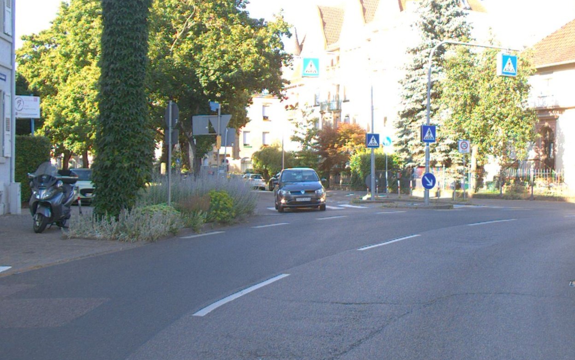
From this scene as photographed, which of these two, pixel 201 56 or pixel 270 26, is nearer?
pixel 201 56

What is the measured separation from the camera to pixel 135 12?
1616 cm

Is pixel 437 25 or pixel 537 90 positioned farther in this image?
pixel 437 25

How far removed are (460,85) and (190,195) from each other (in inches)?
983

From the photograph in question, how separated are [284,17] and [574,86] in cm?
1669

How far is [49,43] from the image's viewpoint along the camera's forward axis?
70.0 meters

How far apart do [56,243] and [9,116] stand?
10387mm

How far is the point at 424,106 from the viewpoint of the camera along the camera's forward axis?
4771 centimetres

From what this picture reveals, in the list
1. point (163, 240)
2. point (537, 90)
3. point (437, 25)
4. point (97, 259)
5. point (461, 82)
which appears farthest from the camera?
point (437, 25)

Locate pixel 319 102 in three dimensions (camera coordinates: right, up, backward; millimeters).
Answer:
(3421, 7850, -79321)

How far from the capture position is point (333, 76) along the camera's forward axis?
7734 centimetres

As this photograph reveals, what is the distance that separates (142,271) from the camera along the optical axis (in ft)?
34.2

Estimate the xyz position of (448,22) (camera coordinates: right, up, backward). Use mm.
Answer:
(10266, 9572, -46680)

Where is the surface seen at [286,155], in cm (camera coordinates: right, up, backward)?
(-5, 239, -7704)

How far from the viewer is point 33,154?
91.5ft

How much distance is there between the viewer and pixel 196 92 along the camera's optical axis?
3852 centimetres

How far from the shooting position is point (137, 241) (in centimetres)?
1488

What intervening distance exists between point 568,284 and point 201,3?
32.1 meters

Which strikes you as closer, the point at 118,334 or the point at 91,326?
the point at 118,334

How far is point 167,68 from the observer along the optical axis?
118 feet

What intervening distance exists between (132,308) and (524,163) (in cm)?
4012

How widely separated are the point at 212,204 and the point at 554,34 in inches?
1338

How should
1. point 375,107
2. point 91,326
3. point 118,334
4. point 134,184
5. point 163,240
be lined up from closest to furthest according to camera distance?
point 118,334, point 91,326, point 163,240, point 134,184, point 375,107
